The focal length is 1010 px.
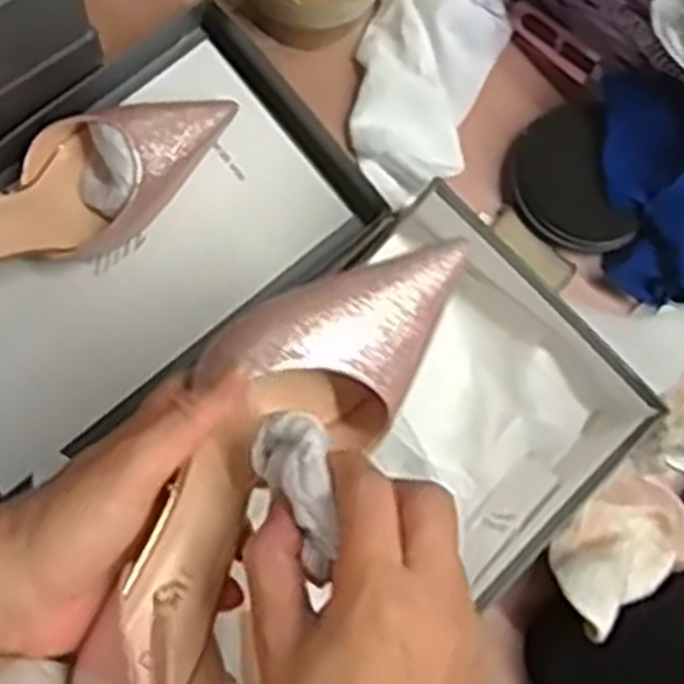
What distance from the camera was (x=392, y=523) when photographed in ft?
1.24

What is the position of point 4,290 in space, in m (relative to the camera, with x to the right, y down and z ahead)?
(-0.209, -0.032, 0.609)

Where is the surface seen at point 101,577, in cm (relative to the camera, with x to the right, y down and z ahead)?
(-9.3, 8.8, 39.7)

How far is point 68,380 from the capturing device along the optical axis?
62.5 centimetres

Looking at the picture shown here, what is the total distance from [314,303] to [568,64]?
1.046 feet

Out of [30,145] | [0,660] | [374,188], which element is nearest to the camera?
[0,660]

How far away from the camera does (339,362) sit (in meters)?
0.44

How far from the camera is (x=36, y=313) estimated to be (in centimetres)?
61.5

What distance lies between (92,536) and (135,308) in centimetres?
28.0

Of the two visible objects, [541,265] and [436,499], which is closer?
[436,499]

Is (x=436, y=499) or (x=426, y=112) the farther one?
(x=426, y=112)

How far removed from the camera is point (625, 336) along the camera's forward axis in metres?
0.65

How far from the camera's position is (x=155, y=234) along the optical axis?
2.074ft

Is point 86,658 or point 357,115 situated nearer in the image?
point 86,658

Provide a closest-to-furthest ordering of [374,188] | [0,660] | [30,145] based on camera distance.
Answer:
[0,660]
[30,145]
[374,188]

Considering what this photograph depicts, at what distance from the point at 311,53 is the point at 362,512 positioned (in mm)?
380

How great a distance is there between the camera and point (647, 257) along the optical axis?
642mm

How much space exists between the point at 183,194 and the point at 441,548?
0.33 m

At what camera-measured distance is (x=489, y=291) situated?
2.099ft

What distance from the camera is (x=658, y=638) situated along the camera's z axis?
0.63 m

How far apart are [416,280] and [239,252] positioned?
0.739 ft

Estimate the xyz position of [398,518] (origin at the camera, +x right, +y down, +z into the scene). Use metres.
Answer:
(0.019, 0.061, 0.385)

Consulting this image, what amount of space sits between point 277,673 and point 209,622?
0.07 metres
